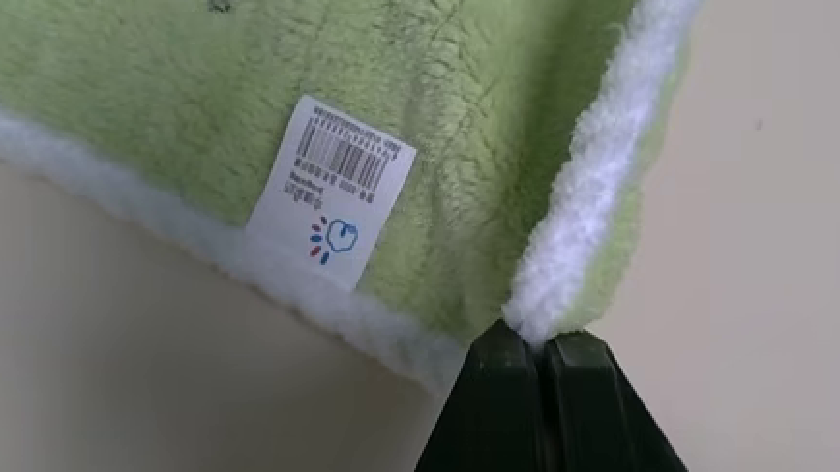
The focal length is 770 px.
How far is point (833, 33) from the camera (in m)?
0.186
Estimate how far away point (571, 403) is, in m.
0.092
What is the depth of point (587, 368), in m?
0.099
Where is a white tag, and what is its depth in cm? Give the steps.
Position in the image: (333, 186)
Edge pixels: (273, 168), (385, 220)
Size in pixels = √((385 - 273)² + (220 - 168)²) = 123 px
Actual size ≈ 2.4 cm
Distance from the camera = focal length × actual size / size in pixels = 770 × 2.4 / 123 = 15.0 cm
